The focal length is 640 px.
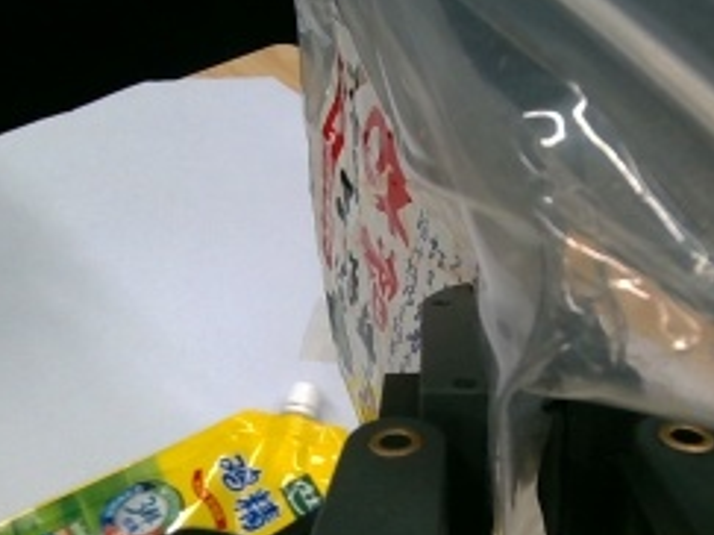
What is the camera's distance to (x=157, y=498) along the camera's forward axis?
0.363 metres

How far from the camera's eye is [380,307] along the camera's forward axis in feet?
0.521

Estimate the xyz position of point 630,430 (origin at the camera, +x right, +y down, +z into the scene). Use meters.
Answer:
(0.032, 0.019, 0.071)

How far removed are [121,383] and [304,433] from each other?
0.430ft

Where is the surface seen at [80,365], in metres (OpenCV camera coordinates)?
(-0.180, 0.066, 0.448)

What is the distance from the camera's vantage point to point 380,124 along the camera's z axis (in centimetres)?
14.0

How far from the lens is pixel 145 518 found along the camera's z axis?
0.353 meters

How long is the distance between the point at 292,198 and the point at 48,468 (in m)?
0.273

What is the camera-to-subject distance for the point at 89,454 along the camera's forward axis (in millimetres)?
403

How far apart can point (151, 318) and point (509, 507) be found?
42.8 centimetres

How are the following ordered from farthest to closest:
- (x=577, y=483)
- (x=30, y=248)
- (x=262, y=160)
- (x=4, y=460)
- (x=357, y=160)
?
(x=262, y=160), (x=30, y=248), (x=4, y=460), (x=357, y=160), (x=577, y=483)

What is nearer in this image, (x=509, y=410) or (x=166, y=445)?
(x=509, y=410)

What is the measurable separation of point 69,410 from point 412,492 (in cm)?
41.2

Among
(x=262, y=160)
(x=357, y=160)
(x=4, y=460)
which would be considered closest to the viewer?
(x=357, y=160)

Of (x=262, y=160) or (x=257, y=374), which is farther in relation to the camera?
(x=262, y=160)

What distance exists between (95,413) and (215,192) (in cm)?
21.7

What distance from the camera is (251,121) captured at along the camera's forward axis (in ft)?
2.093

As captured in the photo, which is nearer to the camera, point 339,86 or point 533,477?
point 533,477

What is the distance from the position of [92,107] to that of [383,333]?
1.903 feet

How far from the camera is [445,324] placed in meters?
0.090

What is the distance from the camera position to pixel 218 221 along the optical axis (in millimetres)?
543

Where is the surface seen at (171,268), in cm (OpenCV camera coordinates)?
(-13.7, 0.2, 50.6)

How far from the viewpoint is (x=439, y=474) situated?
0.209ft
